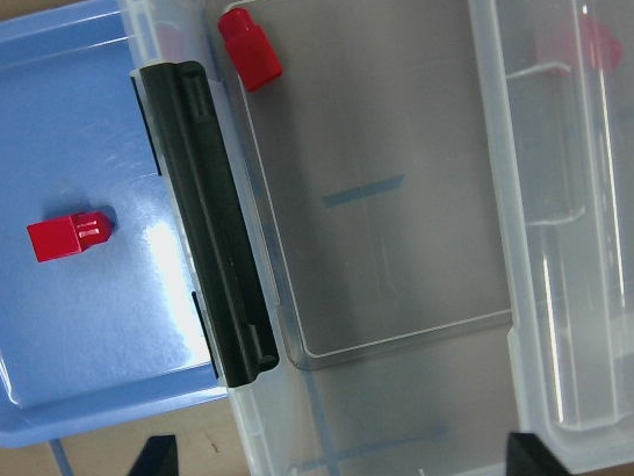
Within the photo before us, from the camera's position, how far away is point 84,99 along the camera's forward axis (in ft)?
1.408

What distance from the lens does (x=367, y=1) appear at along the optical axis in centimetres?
43.4

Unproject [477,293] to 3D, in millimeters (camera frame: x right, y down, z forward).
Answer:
(144, 49, 484)

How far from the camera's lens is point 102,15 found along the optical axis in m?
0.395

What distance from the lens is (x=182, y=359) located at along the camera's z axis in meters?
0.473

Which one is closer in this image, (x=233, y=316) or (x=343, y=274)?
(x=233, y=316)

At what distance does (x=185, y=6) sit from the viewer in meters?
0.379

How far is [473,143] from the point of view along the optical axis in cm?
46.1

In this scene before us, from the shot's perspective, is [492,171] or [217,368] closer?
[217,368]

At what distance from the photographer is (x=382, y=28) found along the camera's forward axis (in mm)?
438

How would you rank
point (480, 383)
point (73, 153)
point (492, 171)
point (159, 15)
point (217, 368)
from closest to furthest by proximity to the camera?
1. point (159, 15)
2. point (217, 368)
3. point (73, 153)
4. point (492, 171)
5. point (480, 383)

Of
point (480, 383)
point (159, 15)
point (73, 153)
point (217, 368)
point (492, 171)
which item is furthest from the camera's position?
point (480, 383)

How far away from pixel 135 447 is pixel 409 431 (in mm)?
253

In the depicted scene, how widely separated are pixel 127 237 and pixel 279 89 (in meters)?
0.177

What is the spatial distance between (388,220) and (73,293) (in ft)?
0.909

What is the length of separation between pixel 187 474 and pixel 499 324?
319 millimetres

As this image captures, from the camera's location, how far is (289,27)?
1.417 ft

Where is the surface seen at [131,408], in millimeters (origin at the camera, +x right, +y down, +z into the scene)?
(-157, 144, 451)

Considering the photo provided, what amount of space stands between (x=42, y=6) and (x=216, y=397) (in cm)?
34.6

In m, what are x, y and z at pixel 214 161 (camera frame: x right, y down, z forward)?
(-0.055, -0.041, 0.286)

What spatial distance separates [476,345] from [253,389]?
0.259 m

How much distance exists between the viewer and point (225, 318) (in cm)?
29.4

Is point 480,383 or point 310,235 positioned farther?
point 480,383
